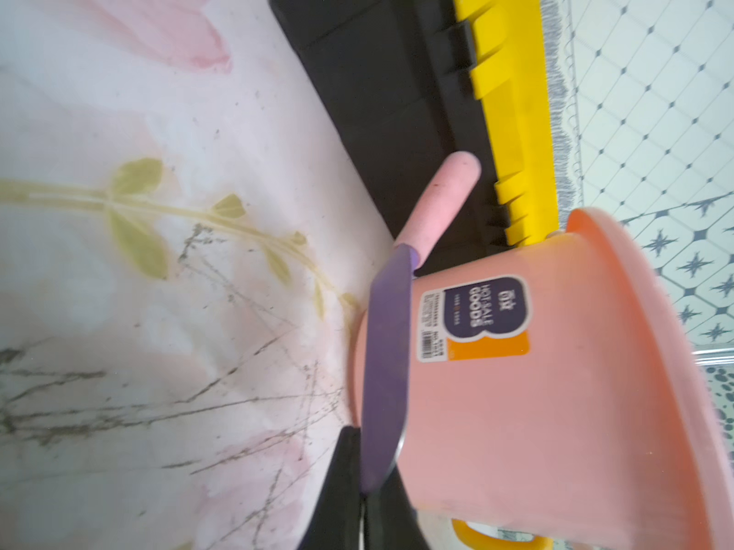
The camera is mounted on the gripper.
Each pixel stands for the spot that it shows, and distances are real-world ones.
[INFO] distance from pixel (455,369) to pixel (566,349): 6 cm
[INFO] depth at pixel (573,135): 49 cm
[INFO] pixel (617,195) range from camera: 54 cm
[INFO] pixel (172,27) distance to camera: 15 cm
